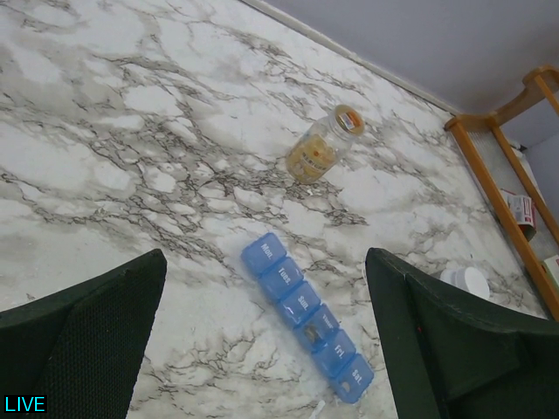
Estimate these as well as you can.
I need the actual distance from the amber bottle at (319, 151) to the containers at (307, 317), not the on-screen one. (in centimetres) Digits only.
17.2
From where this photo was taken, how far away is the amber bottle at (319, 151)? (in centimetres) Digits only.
36.9
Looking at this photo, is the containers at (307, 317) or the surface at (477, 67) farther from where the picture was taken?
surface at (477, 67)
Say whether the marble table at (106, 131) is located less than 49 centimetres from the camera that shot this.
yes
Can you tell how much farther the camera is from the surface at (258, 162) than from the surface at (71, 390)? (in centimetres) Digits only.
31.4
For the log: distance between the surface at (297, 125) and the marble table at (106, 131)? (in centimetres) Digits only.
23.5
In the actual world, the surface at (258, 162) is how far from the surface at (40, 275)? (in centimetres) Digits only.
23.3
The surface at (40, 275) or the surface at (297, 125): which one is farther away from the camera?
surface at (297, 125)
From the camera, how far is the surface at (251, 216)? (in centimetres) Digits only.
35.9
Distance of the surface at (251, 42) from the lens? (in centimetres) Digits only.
48.5
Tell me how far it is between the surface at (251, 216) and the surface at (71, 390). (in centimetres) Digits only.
28.2
